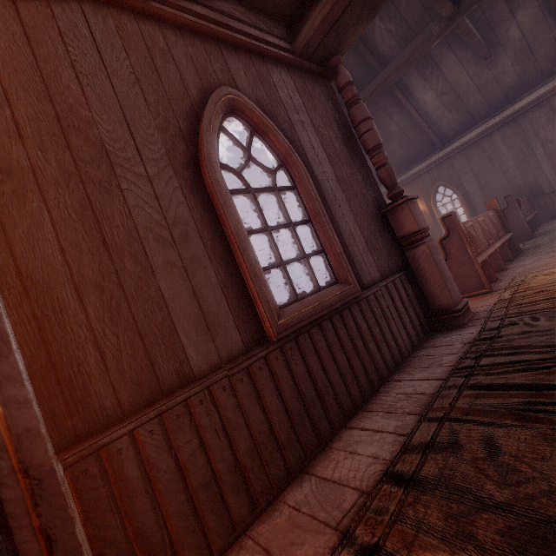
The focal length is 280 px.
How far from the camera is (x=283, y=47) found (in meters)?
3.35

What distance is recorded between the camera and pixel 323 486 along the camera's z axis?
165cm

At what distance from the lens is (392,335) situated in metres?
2.94

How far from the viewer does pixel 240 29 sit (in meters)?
2.93

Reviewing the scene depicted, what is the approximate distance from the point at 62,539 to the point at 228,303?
1.58 meters

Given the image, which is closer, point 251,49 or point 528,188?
point 251,49

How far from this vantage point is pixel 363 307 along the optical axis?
279 centimetres

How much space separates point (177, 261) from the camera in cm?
185

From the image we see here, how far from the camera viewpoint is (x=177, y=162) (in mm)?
2082

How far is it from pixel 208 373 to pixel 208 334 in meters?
0.24

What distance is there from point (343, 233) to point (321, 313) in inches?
43.6

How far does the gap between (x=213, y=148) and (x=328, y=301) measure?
160cm

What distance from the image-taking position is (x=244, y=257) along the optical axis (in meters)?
2.07

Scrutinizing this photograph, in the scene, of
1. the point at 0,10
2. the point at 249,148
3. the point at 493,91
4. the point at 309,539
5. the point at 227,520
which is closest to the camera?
the point at 309,539

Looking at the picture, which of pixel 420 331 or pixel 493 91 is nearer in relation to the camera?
pixel 420 331

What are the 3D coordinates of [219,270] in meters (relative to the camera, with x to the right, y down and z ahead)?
(-0.42, -0.05, 2.01)

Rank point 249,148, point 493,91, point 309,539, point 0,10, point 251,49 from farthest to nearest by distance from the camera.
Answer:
point 493,91 > point 251,49 > point 249,148 > point 0,10 > point 309,539

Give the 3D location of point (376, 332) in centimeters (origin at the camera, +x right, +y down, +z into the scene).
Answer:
(99, 55, 280)

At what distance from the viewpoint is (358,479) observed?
1.59 m

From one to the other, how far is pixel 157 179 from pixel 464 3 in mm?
8627

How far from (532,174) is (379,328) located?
11328mm

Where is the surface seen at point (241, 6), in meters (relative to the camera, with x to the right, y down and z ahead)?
(-0.40, -3.03, 3.11)
